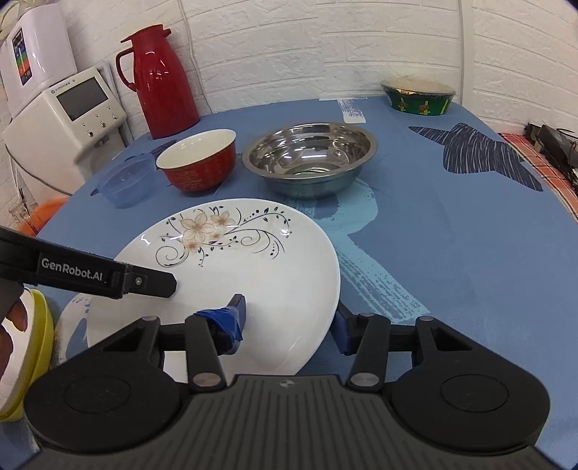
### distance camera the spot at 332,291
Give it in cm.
around 12.4 centimeters

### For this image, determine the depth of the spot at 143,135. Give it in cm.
around 66.1 centimeters

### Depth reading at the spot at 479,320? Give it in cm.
around 14.5 centimeters

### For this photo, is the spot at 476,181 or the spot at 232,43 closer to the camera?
the spot at 476,181

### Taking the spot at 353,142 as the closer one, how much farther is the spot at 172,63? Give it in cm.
around 21.5 centimeters

